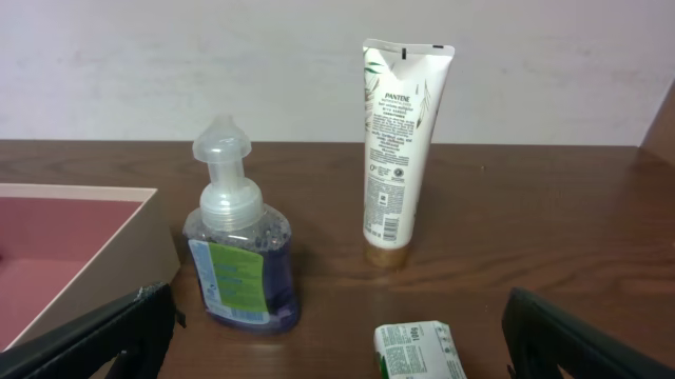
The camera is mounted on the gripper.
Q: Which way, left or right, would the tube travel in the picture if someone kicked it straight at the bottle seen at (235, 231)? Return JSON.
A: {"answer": "left"}
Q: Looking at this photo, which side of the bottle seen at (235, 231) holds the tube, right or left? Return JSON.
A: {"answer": "right"}
